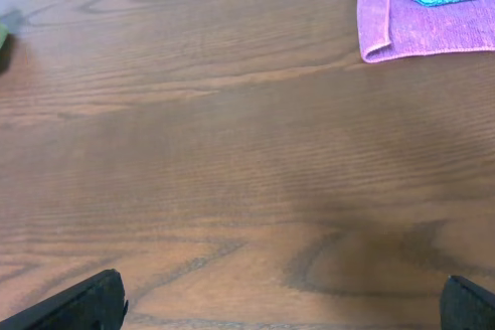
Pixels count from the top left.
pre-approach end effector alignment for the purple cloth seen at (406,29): Right by 5.3 in, up by 2.9 in
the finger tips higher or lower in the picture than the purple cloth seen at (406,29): Lower
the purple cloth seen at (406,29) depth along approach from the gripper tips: 12.4 in
